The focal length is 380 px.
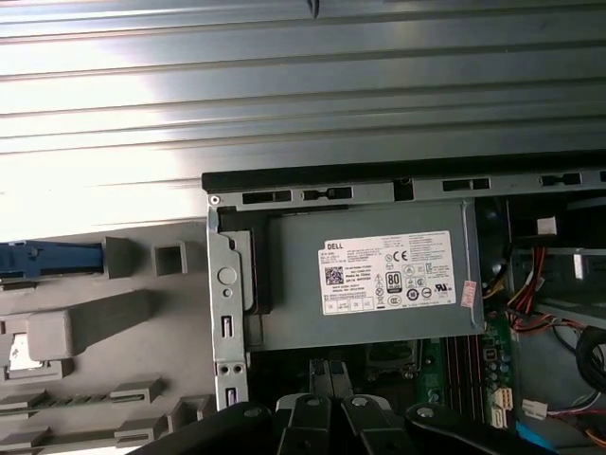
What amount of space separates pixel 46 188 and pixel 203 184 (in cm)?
26.9

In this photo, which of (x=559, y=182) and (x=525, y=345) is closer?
(x=559, y=182)

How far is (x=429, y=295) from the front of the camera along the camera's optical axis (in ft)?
0.709

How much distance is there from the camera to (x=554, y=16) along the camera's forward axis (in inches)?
15.33

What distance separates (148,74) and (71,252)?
0.202m

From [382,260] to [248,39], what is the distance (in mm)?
290

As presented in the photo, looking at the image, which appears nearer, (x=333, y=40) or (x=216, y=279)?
(x=216, y=279)

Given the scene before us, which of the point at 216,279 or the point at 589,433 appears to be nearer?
the point at 216,279

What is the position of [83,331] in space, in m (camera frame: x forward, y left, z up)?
(0.240, 0.142, -0.064)

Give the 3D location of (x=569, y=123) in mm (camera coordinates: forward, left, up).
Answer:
(385, -277, 113)

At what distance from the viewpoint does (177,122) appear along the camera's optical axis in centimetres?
37.9

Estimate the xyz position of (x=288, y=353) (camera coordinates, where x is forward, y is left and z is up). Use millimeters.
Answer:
(349, 14, -112)

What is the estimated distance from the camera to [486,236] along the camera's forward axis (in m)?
0.367

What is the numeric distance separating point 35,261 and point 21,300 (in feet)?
0.528

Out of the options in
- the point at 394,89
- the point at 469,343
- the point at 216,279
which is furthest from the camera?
the point at 394,89

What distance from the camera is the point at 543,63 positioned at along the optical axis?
15.23 inches

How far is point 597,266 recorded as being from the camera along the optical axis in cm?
36.4

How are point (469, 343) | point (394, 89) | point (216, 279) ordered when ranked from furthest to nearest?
point (394, 89) > point (469, 343) > point (216, 279)

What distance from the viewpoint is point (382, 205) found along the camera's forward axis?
215mm

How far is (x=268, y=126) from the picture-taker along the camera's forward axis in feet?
1.245

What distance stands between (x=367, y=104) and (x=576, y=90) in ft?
0.721

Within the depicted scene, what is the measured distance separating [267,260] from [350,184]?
0.063m

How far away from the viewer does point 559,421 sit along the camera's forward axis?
14.30 inches
